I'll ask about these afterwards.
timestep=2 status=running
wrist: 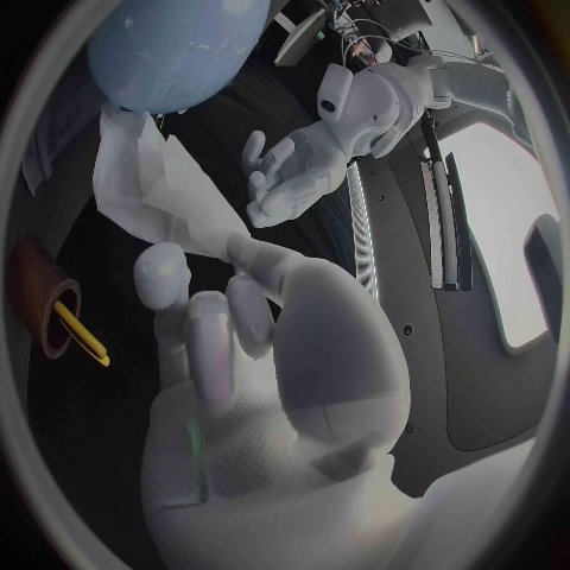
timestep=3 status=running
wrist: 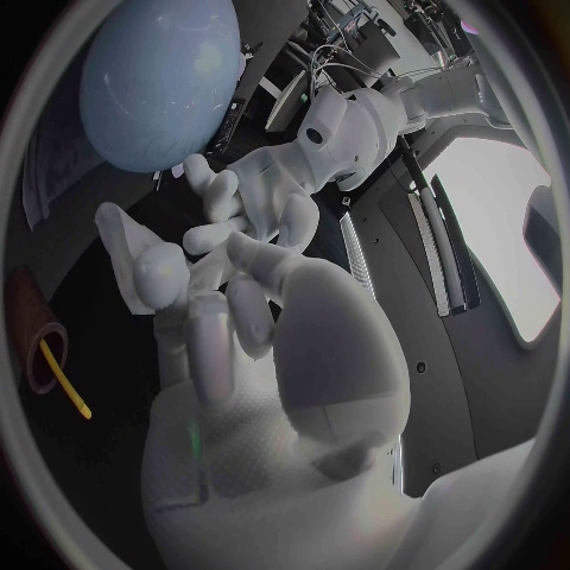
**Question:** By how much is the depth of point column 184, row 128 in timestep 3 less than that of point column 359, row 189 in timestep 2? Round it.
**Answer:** 2.0 meters

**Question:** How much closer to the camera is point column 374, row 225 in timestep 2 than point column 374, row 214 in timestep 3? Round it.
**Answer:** 0.4 meters

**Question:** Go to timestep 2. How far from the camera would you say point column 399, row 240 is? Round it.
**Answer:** 1.4 meters

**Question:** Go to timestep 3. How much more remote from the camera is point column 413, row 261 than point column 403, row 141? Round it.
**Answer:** 0.9 meters

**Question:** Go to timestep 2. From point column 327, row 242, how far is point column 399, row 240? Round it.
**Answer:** 0.9 meters

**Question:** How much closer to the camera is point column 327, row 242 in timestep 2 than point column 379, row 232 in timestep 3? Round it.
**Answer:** 0.6 meters

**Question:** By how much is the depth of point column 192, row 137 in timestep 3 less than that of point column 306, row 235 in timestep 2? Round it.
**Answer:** 1.0 meters

